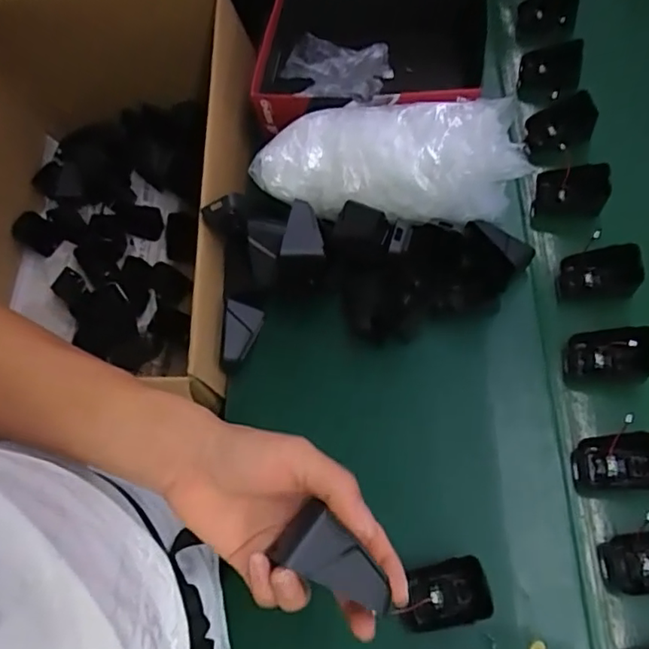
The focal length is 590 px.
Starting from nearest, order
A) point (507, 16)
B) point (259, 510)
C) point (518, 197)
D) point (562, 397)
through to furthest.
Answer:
point (259, 510) → point (562, 397) → point (518, 197) → point (507, 16)

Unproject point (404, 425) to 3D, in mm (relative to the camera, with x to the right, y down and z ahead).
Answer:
(74, 93, 544)

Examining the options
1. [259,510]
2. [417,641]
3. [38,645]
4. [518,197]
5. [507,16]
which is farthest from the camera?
[507,16]

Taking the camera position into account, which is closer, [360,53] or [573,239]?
[573,239]

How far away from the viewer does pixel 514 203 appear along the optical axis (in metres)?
0.586

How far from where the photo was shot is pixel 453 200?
548 millimetres

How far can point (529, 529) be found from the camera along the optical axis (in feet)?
1.577

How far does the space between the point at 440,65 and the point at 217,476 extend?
606 mm

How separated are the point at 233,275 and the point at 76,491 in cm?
28.4

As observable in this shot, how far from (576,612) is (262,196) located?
0.438 m

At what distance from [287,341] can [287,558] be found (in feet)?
0.944

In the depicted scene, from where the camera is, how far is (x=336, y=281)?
1.847 ft

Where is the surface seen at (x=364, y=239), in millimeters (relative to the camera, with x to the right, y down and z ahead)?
(36, -77, 534)

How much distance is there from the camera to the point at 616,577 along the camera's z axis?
0.455 metres

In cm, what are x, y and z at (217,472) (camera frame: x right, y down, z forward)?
(-5.9, 8.2, 32.8)

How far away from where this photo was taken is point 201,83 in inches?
31.76

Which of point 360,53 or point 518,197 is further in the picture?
point 360,53

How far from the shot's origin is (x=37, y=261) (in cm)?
87.2

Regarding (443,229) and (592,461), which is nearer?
(592,461)

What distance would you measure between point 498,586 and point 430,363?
196 millimetres

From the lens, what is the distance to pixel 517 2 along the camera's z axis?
760mm

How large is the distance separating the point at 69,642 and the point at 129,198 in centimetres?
74.7

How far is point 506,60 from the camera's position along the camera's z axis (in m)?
0.746
